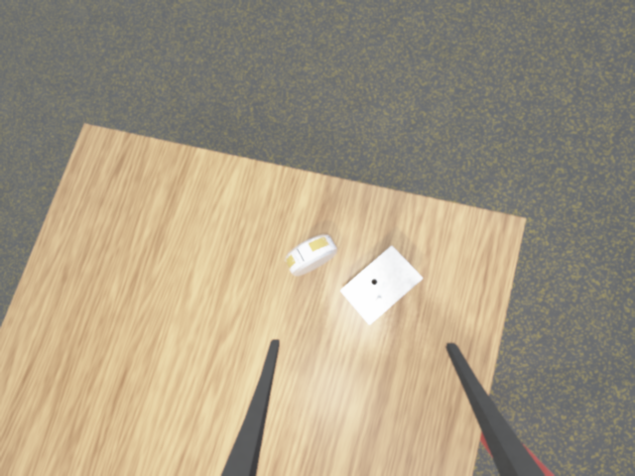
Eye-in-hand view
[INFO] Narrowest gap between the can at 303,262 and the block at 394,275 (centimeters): 5.2
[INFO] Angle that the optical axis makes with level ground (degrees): 76
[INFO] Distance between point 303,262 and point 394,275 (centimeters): 13.7
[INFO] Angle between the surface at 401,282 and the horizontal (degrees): 0
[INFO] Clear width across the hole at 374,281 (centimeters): 1.1
